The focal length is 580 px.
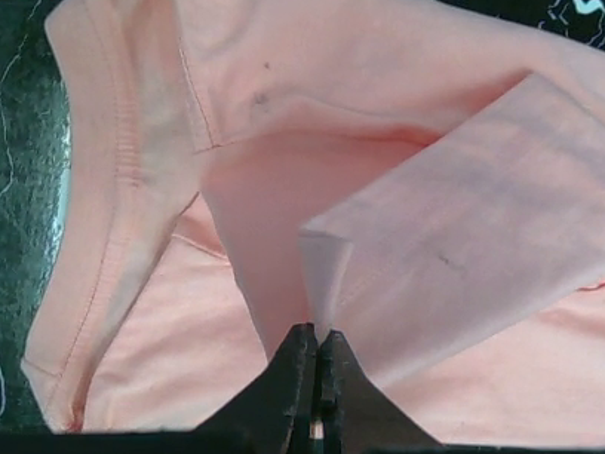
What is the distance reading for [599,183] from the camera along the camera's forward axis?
27.3 cm

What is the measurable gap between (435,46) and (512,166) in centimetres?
6.6

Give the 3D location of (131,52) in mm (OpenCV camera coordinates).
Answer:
(-68, -69, 236)

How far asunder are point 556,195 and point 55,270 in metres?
0.232

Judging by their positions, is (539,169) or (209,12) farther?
(539,169)

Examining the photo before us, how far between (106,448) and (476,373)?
30.1 cm

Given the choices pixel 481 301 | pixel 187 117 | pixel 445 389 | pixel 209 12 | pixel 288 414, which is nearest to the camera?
pixel 288 414

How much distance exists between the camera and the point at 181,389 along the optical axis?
27.1 centimetres

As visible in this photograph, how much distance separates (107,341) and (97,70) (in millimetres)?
118

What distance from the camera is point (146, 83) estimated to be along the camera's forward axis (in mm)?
244

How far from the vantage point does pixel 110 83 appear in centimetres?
24.1

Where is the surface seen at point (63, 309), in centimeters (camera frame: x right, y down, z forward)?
(-10.6, 3.7, 25.8)

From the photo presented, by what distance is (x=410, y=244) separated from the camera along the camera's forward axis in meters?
0.277

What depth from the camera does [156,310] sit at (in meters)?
0.262

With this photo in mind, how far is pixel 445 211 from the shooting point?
0.898ft

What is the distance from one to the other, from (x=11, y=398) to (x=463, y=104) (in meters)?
0.249

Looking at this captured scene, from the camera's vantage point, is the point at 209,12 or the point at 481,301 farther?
the point at 481,301

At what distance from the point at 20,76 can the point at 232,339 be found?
0.467ft

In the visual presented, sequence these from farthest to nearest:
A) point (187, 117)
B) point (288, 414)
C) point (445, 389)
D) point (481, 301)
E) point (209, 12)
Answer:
1. point (445, 389)
2. point (481, 301)
3. point (187, 117)
4. point (209, 12)
5. point (288, 414)

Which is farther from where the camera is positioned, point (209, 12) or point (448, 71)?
point (448, 71)

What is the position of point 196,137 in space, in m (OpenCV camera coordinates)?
(-0.044, -0.037, 0.245)

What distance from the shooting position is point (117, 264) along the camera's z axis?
0.259 m

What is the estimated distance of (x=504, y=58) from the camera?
0.826 ft
